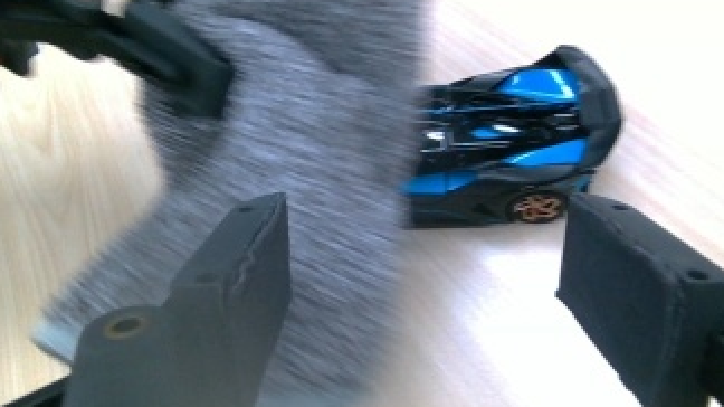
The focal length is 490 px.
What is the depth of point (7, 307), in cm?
23.9
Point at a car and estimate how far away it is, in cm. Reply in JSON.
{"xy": [521, 126], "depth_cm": 18.7}
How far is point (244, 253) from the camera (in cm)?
7.5
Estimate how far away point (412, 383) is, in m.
0.170
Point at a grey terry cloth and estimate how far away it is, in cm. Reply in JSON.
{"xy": [307, 7], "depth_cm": 15.1}
